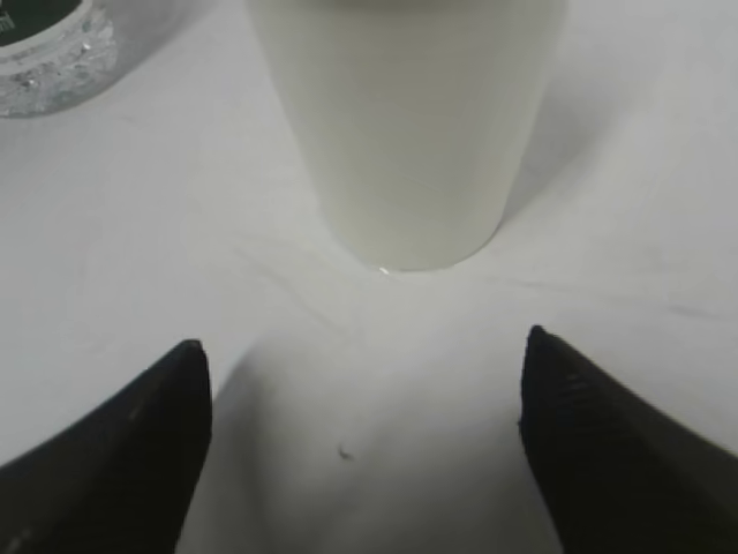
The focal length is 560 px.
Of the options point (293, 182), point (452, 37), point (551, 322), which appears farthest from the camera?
point (293, 182)

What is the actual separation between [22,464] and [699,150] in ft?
0.607

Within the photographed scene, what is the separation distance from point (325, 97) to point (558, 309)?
0.263 ft

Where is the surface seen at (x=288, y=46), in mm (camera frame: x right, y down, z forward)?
(-15, -37, 100)

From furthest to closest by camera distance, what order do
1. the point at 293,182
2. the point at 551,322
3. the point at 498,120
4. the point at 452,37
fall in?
the point at 293,182, the point at 551,322, the point at 498,120, the point at 452,37

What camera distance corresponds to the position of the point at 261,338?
0.476ft

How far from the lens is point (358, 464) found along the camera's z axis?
12.4cm

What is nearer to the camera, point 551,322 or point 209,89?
point 551,322

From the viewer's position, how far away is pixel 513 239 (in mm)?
158

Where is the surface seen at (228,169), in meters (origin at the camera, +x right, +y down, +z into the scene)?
(-0.046, -0.028, 0.184)

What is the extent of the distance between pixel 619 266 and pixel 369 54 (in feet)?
0.309

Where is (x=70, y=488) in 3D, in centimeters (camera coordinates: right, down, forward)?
(-3.7, 2.8, 7.0)

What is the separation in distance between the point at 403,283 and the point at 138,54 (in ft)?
0.493

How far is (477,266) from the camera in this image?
15.4 cm

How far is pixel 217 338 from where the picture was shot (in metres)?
0.146

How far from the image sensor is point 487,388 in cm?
13.2

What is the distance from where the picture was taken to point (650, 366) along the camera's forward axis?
0.435ft

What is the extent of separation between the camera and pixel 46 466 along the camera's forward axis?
7.4 centimetres

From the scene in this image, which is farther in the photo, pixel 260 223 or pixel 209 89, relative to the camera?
pixel 209 89

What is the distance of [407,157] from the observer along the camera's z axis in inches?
4.54

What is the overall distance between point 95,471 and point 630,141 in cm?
16.8

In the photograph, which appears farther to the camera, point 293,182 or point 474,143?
point 293,182
